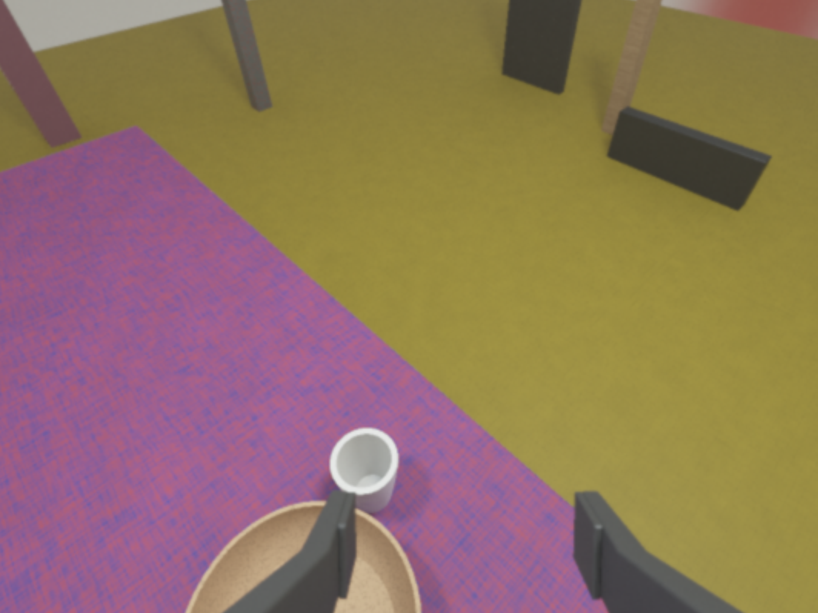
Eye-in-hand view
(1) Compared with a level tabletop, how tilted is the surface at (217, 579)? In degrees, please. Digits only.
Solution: 82
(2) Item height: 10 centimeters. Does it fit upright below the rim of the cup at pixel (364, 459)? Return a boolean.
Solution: false
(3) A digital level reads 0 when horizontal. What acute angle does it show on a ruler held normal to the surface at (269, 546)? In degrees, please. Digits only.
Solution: 24
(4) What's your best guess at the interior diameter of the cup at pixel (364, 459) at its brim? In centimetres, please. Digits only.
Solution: 4
